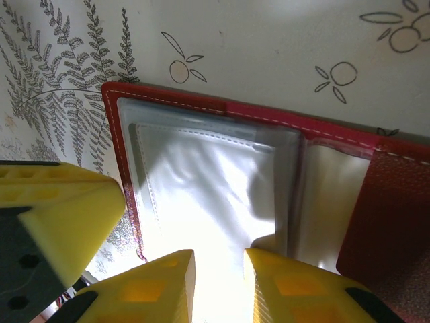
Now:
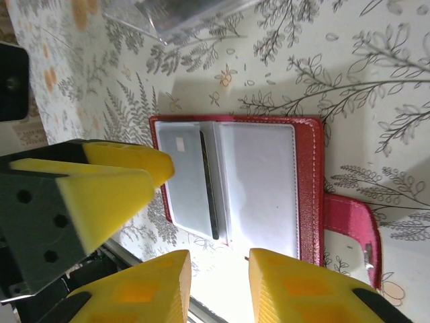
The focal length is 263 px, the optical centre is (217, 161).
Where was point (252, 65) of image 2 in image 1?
out of view
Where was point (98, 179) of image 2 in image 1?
moved
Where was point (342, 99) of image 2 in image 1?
out of view
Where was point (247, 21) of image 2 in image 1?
out of view
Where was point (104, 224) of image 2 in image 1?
moved
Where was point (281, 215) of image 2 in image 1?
out of view
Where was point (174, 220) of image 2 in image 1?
hidden
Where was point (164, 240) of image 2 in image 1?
hidden
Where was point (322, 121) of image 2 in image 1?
out of view
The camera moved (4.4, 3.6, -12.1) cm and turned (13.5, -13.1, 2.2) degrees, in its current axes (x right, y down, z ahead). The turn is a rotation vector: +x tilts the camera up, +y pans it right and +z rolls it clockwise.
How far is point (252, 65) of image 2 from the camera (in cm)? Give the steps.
Same point in image 1: out of view, so can't triangulate
Depth by eye ≈ 15.0 cm
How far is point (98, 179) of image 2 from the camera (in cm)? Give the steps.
Same point in image 1: it moved, so can't triangulate
Depth by eye ≈ 11.2 cm
